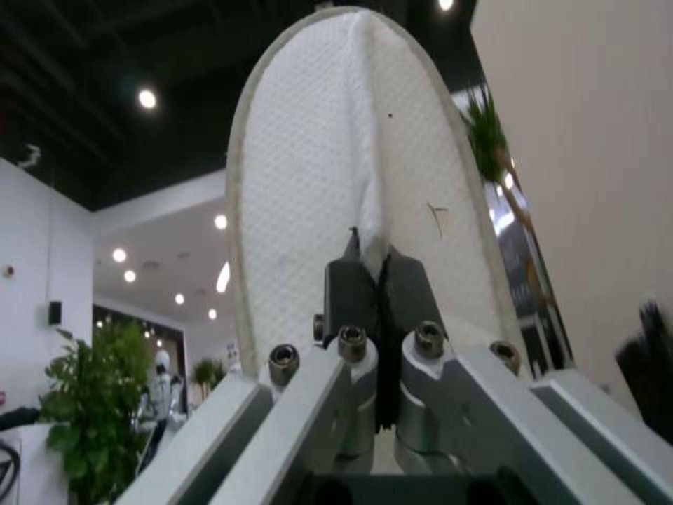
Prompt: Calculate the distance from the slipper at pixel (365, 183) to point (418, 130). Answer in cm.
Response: 4.3

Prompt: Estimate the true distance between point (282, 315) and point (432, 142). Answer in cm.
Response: 9.6

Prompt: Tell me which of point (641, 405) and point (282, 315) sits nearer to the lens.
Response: point (282, 315)

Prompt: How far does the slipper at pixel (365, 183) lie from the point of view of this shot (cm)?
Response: 14.8

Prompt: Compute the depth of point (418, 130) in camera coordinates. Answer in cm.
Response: 17.1

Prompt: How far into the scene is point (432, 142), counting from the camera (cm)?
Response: 17.0

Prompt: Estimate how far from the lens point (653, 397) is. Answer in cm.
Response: 121.3

